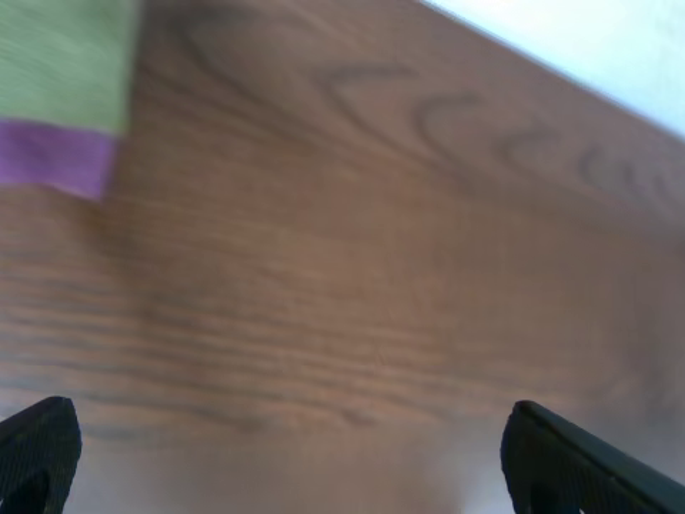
Q: is the green cloth at 23,59 left of the jaws
Return JSON.
A: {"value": true}
Q: What's the camera's distance to the green cloth at 23,59? Answer in millimetres. Return JSON.
A: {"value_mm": 151}
Q: How should the TCP move vertically in its camera image, up or down, to point straight at the green cloth at 23,59? Return JSON.
A: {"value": "up"}
